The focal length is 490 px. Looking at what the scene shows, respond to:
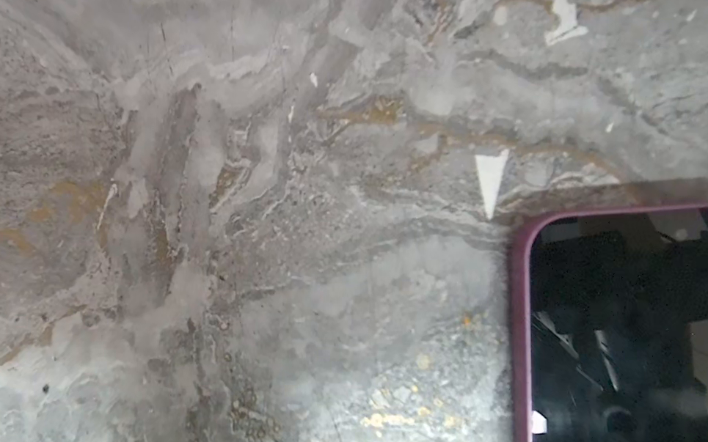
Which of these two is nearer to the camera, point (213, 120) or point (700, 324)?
point (213, 120)

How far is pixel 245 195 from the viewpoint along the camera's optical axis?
0.155 m

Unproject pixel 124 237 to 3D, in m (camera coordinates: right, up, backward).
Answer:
(-0.073, -0.005, -0.146)

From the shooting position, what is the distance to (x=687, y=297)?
175 millimetres

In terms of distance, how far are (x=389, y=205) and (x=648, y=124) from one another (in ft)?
0.265

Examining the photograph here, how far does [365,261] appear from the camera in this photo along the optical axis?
0.164 metres

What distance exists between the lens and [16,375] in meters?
0.139

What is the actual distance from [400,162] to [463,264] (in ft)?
0.119

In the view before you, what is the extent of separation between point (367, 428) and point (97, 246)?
0.103 meters

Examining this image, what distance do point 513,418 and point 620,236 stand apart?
0.198 feet

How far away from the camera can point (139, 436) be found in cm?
14.9

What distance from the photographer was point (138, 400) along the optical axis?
0.487 ft

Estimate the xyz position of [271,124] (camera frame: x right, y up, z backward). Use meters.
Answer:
(-0.027, 0.028, -0.156)

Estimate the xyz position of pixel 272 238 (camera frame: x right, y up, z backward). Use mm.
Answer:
(-27, -6, -157)

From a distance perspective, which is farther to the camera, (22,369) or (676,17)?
(676,17)

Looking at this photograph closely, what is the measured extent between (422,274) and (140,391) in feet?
0.319

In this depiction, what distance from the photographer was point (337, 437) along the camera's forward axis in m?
0.164

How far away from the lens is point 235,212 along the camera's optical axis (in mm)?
154

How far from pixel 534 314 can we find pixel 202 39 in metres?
0.126

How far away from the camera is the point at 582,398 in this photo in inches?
6.70

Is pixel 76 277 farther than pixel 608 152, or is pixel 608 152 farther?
pixel 608 152
